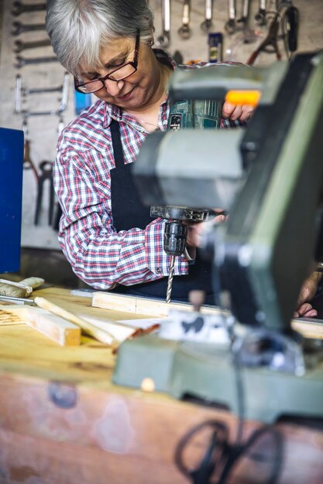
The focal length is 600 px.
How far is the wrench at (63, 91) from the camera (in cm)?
377.1
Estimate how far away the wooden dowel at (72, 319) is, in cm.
124.9
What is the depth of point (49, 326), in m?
1.24
